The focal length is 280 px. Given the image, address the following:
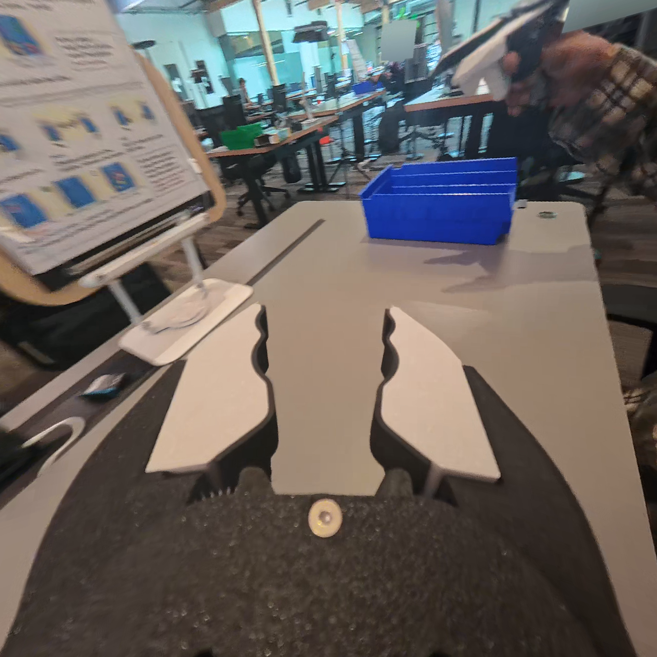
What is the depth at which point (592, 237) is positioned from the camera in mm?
1737

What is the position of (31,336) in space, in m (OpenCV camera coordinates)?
(-1.001, 0.028, 0.929)

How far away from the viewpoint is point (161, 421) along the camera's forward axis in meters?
0.070

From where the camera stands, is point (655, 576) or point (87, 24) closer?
point (655, 576)

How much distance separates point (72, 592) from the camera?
0.142ft

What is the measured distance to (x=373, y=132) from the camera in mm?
4469

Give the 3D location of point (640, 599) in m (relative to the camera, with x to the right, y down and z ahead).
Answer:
(0.215, 0.187, 0.190)

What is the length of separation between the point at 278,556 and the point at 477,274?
53.1 cm

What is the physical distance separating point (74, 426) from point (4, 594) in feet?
0.582

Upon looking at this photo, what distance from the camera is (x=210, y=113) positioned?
9.805ft

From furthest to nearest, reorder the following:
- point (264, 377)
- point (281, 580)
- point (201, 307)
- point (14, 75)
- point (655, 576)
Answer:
point (201, 307), point (14, 75), point (655, 576), point (264, 377), point (281, 580)

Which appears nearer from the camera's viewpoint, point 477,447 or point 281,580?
point 281,580

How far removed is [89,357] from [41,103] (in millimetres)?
378

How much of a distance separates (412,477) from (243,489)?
4.0 cm

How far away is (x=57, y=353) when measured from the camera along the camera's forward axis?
39.48 inches

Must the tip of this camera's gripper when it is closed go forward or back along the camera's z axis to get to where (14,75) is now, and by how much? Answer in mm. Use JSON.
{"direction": "forward", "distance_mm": 150}

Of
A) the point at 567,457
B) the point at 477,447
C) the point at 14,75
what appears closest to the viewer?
the point at 477,447

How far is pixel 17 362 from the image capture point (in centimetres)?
186.0

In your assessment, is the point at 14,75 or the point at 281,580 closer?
the point at 281,580

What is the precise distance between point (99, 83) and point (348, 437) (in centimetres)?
53.8

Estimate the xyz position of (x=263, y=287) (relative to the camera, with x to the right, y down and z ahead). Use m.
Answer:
(-0.135, -0.085, 0.574)

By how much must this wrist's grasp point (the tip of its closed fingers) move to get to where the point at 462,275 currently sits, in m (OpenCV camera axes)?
(0.239, -0.085, 0.347)

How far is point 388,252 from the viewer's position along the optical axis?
592 millimetres

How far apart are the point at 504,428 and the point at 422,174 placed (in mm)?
764

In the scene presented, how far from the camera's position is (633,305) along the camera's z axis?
42.8 centimetres

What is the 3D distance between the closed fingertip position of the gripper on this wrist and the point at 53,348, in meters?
1.299

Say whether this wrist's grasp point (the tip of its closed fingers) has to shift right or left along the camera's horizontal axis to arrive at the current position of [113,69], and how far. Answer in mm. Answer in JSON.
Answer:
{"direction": "left", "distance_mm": 281}
